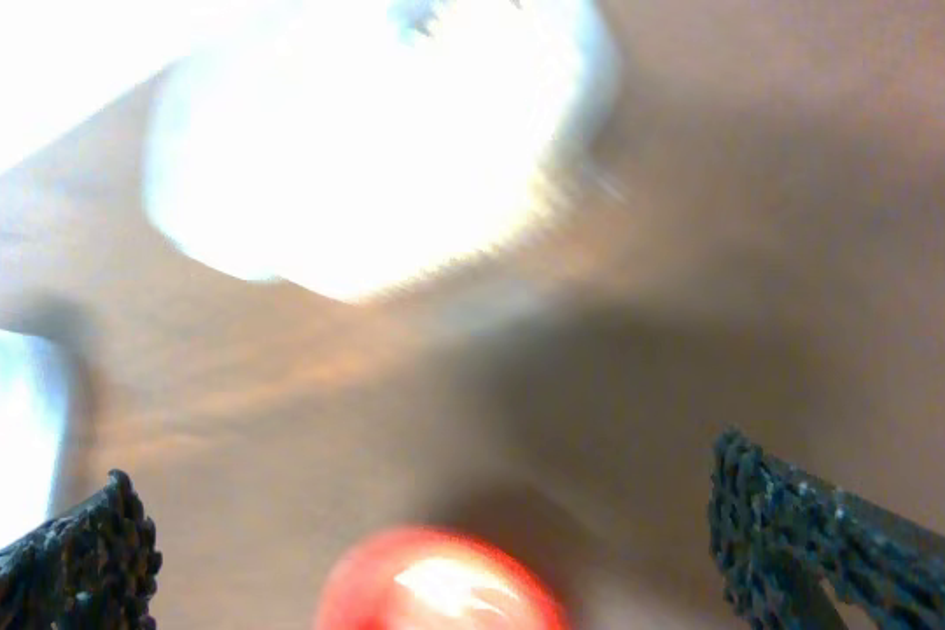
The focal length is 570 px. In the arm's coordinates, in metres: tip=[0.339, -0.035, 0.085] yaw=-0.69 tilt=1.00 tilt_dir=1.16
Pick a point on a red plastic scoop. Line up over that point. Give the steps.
Red plastic scoop: at (424, 578)
Where the gripper would land: (536, 571)
Offset right in the picture ≈ -0.027 m
Offset up in the picture ≈ -0.003 m
Picture right, in the arm's axes = (cos(yaw), sin(yaw)) = (cos(-0.69), sin(-0.69)) = (0.771, -0.637)
Picture up, in the arm's axes = (-sin(yaw), cos(yaw)) = (0.637, 0.771)
Move = offset right × picture right + offset up × picture up = -0.027 × (0.771, -0.637) + (-0.003) × (0.637, 0.771) = (-0.023, 0.015) m
Goal = tip + move = (0.339, -0.035) + (-0.023, 0.015) = (0.316, -0.020) m
Distance to move = √((-0.023)² + 0.015²) = 0.027 m
Lined up before moving (within 0.02 m)? 0.027 ≥ 0.02, so no
